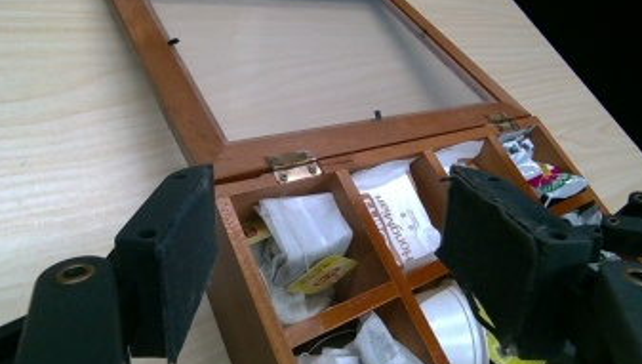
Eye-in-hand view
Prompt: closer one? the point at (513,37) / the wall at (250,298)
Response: the wall at (250,298)

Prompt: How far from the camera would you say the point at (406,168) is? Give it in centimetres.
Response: 23.9 centimetres

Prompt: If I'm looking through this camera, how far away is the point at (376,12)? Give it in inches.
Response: 15.5 inches

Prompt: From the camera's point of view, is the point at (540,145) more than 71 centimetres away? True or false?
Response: false

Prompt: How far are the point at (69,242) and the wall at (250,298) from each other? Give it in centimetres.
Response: 9.0 centimetres

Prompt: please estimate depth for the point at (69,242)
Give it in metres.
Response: 0.177 metres

